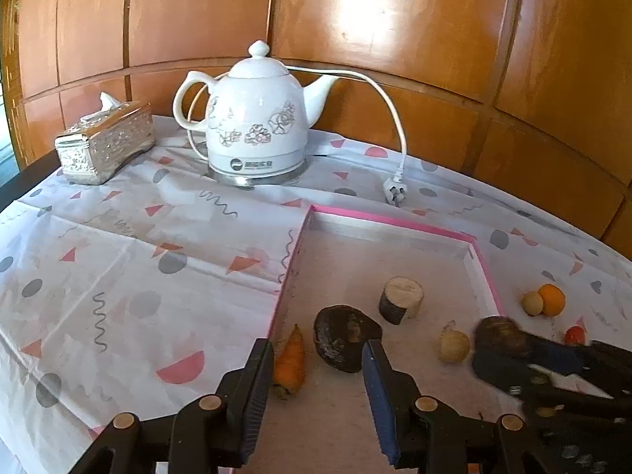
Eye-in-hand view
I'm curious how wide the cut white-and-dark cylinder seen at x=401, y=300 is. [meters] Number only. 0.031
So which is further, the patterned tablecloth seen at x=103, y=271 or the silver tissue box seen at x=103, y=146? silver tissue box
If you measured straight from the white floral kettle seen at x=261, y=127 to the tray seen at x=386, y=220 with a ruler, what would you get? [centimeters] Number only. 18.8
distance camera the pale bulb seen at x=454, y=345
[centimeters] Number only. 19.8
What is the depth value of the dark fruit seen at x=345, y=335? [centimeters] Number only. 18.7
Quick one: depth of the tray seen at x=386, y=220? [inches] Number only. 11.7
